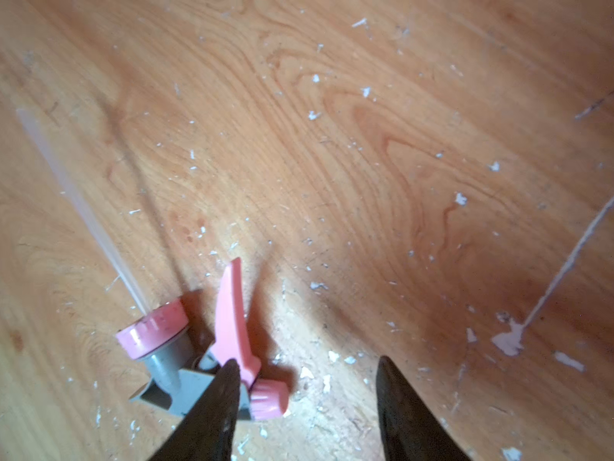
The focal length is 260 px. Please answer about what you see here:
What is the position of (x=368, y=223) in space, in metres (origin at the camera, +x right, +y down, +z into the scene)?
(0.030, -0.003, 0.124)

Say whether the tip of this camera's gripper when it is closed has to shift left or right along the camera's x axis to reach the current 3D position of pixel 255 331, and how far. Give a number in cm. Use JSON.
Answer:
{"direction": "left", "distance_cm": 2.9}

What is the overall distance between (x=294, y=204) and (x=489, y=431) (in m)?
0.127

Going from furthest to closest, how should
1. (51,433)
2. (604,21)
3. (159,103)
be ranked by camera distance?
(51,433), (159,103), (604,21)

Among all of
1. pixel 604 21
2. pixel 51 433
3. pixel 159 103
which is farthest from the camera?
pixel 51 433

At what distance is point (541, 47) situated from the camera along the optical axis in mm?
105

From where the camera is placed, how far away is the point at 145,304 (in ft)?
0.528

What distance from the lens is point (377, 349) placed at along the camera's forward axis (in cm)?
12.2

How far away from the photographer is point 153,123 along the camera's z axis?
16.1cm

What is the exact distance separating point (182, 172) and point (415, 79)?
0.134 metres

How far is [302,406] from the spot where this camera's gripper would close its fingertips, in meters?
0.050

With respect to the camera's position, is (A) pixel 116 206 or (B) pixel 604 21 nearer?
(B) pixel 604 21

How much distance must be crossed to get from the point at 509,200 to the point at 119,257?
21.7 centimetres

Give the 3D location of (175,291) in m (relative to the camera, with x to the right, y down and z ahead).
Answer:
(-0.078, 0.033, 0.155)

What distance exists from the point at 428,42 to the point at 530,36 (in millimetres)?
40

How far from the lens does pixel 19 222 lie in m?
0.196

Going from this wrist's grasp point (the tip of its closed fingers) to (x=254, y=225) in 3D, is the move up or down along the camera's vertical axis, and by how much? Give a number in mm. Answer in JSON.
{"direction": "up", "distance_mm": 51}

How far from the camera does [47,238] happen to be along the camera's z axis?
187mm

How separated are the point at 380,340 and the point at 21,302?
0.258 m

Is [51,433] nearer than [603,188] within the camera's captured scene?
No

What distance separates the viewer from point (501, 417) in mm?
108

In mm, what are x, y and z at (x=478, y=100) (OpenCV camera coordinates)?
(75, -53, 111)

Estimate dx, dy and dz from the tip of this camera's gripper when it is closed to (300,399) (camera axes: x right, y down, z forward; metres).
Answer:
(-0.005, 0.031, 0.037)

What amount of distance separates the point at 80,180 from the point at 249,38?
0.146 meters

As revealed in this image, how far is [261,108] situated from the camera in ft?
0.458

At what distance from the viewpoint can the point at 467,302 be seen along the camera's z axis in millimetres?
112

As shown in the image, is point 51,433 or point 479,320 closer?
point 479,320
